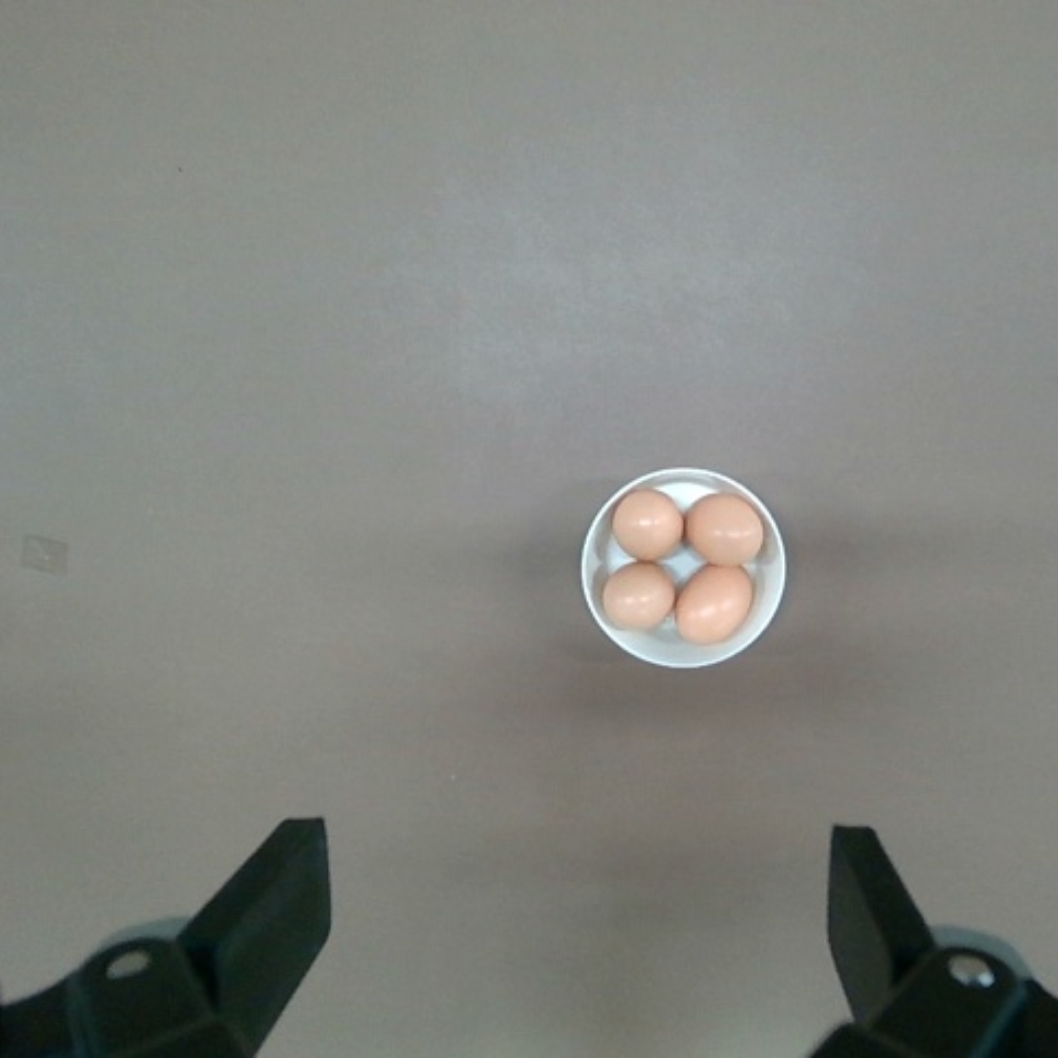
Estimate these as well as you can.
Which of the white bowl at (684,483) or the top egg at (649,523) would throw a shadow covering more area if both stood equally far from a single light? the white bowl
Suppose a life-size photo of the top egg at (649,523) is scaled to the real-world size of the white bowl at (684,483). Does it get reduced? no
